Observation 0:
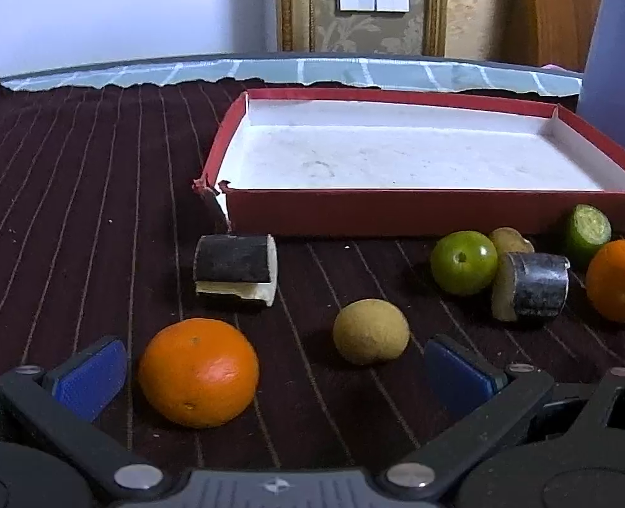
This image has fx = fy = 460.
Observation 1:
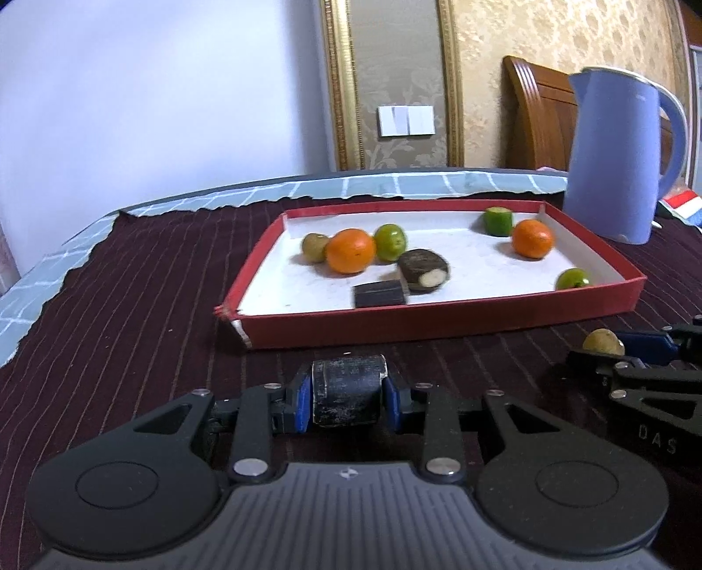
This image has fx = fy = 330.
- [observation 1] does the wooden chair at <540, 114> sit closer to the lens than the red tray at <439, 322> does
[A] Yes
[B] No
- B
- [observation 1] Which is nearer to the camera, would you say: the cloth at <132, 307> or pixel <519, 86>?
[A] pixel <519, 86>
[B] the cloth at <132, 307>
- B
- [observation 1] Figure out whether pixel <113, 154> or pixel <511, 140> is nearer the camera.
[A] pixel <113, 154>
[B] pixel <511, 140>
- A
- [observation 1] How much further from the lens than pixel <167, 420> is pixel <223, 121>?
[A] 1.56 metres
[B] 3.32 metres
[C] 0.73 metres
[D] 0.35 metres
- C
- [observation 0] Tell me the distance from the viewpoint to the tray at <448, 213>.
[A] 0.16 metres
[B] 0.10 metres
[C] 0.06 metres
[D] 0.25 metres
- D
